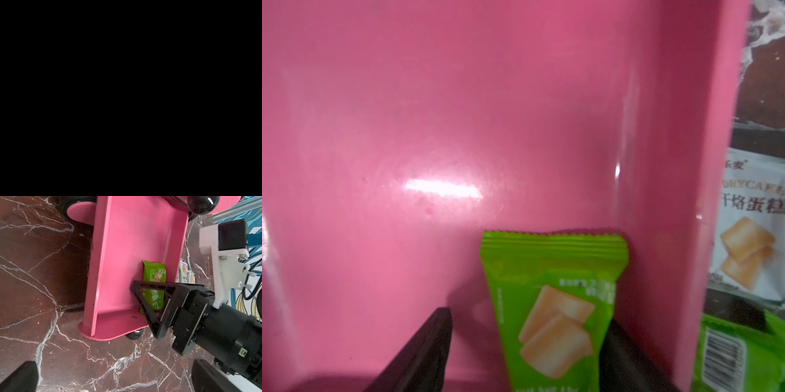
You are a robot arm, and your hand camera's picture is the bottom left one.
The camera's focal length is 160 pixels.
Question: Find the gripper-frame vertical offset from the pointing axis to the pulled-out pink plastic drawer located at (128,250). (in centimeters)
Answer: 1.3 up

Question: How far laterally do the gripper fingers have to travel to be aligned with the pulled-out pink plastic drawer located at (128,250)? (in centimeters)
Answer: 2.0 to the right

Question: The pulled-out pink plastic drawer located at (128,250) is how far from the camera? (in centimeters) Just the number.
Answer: 22.8

